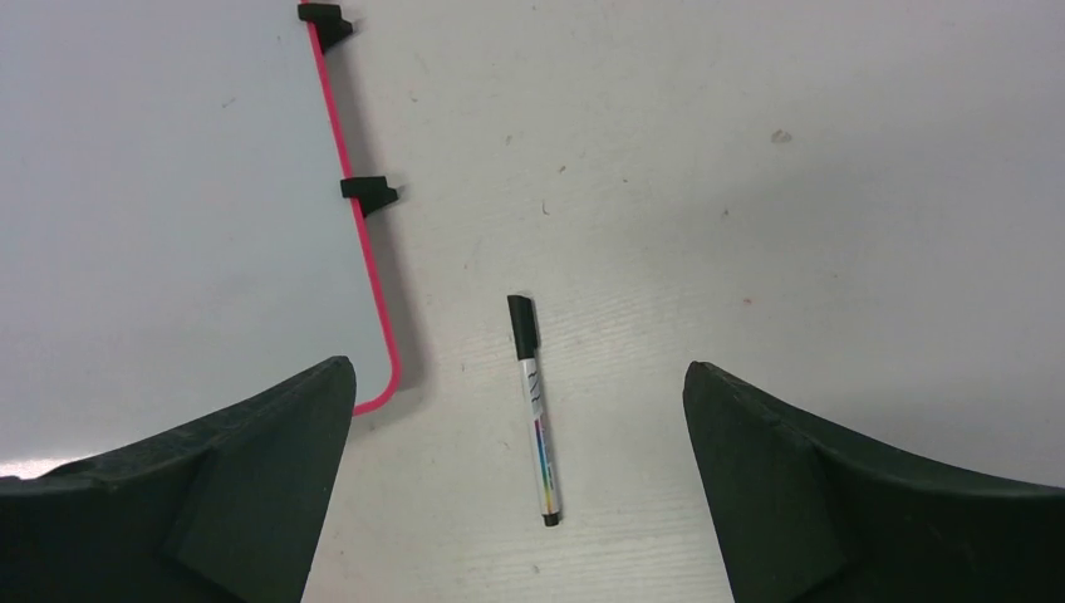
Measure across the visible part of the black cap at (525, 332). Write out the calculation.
True span: about 3.9 cm
Edge pixels: (519, 295), (529, 357)
Apparent span = sqrt((529 - 519)^2 + (357 - 295)^2) = 63 px
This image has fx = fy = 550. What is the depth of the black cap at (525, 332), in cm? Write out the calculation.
Depth = focal length * true span / apparent span = 550 * 3.9 / 63 = 34.0 cm
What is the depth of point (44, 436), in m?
0.307
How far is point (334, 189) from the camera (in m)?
0.379
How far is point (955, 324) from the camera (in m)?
0.273
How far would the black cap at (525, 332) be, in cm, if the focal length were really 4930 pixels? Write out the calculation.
Depth = focal length * true span / apparent span = 4930 * 3.9 / 63 = 305.2 cm
